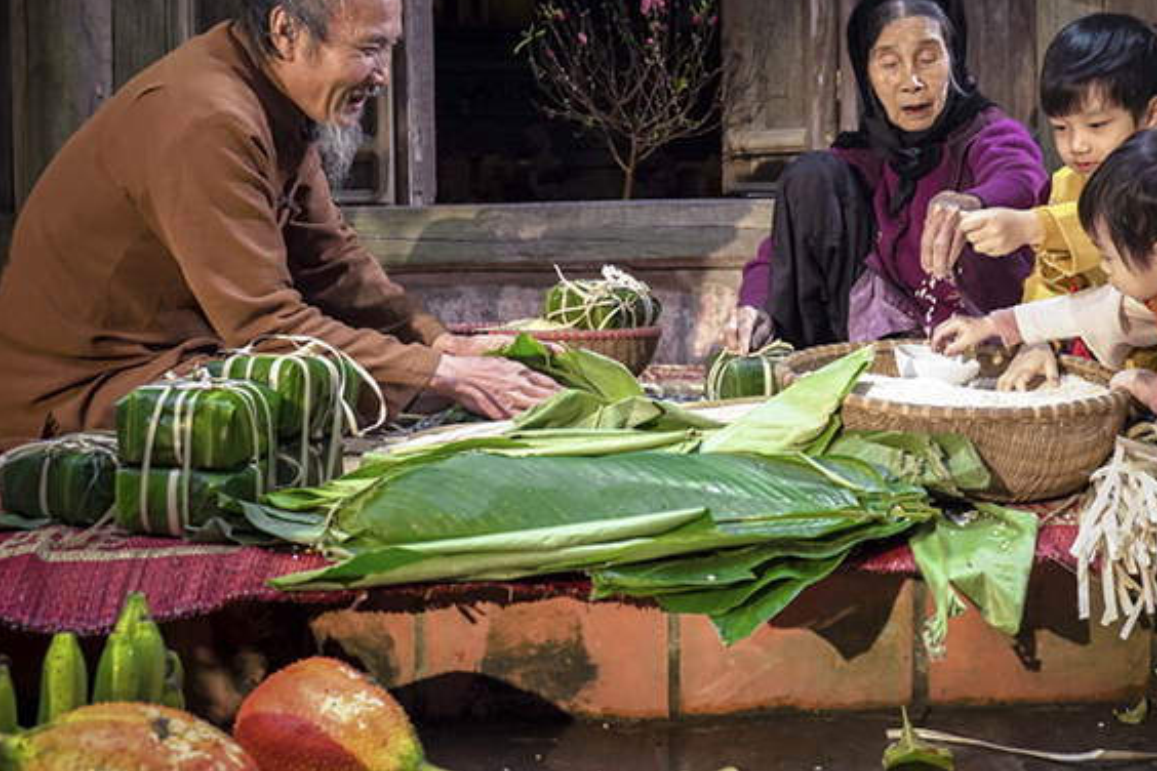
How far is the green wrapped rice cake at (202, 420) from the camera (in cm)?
213.1
